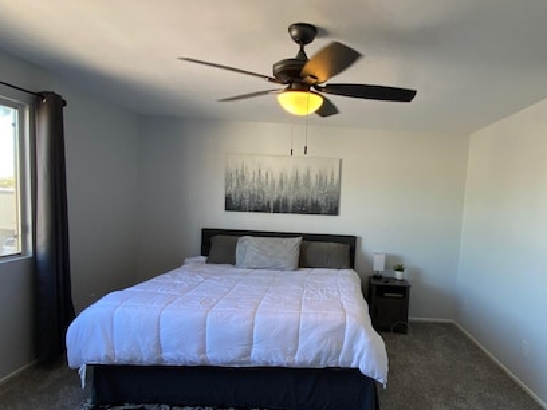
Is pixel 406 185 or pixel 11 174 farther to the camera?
pixel 406 185

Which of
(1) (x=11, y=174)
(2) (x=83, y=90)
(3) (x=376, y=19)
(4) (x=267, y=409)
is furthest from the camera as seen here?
(2) (x=83, y=90)

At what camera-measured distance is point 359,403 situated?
7.09 feet

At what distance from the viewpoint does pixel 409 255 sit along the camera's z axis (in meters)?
4.06

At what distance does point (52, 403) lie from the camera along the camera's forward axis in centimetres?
250

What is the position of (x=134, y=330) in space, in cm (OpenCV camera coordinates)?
(-86, 82, 232)

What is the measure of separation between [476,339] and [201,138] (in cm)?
394

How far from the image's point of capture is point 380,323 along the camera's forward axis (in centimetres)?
374

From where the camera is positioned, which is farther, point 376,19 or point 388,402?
point 388,402

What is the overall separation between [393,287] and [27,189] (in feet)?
11.4

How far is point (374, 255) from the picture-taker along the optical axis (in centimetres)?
404

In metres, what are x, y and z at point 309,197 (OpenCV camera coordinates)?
(0.48, -0.07, 4.25)

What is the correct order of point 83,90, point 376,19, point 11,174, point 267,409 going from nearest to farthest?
point 376,19
point 267,409
point 11,174
point 83,90

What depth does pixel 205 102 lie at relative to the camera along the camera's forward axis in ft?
11.9

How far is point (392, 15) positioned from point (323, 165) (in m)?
2.59

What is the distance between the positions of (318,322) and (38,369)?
2.36 m

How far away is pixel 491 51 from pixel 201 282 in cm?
275

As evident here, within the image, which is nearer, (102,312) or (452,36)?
(452,36)

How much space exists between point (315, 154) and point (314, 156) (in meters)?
0.02

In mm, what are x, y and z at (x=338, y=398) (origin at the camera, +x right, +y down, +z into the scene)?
(452, 1318, 2195)

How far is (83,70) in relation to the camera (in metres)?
3.05

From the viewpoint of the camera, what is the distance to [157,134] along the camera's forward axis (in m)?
4.54

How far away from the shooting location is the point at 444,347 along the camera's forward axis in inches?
127
